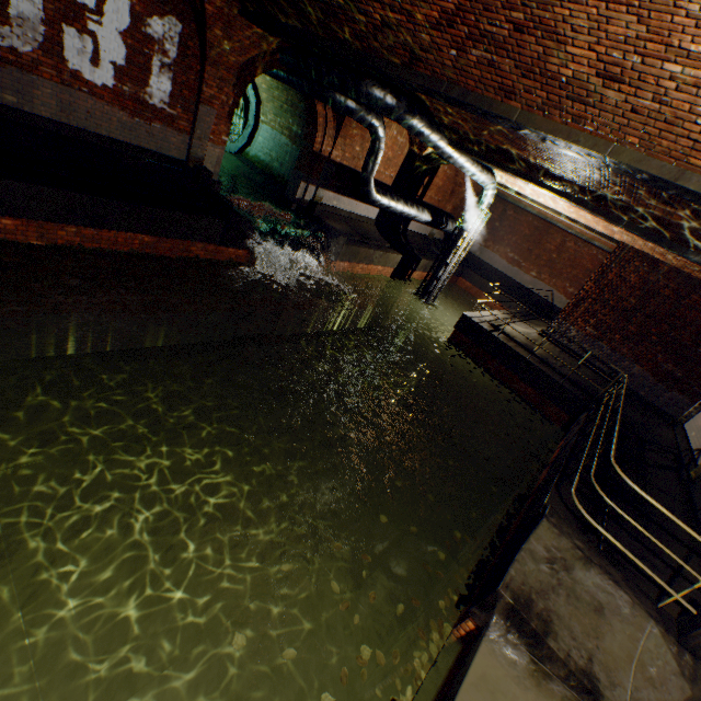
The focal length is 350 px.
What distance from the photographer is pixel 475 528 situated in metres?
10.5

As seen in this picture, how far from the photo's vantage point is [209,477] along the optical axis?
930 centimetres

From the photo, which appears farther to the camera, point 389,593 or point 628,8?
point 389,593

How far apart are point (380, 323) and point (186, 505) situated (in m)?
13.8

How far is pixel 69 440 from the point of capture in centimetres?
818

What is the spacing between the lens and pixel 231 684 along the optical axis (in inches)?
238

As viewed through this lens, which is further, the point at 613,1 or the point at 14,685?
the point at 14,685

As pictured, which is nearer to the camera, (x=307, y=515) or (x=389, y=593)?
(x=389, y=593)

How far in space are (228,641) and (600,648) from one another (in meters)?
6.09

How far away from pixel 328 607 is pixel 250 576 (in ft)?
5.98

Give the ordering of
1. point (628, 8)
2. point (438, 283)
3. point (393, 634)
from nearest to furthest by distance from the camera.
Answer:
point (628, 8), point (393, 634), point (438, 283)

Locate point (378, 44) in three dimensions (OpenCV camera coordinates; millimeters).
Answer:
(432, -4732, 5418)

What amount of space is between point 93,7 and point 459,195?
57.6ft

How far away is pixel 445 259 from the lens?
1556cm

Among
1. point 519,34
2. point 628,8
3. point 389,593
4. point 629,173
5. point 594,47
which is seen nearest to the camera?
point 628,8

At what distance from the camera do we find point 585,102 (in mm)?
3744

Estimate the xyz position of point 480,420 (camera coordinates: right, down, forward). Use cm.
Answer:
(488, 262, 1319)

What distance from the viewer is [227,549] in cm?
809

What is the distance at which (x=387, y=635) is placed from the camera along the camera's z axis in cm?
705

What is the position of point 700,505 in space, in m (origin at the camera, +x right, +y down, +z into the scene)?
(6.81, 3.01, 6.82)

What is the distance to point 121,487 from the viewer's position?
812cm

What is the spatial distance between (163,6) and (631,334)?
1595 centimetres

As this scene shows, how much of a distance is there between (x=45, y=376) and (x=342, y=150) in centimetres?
1174
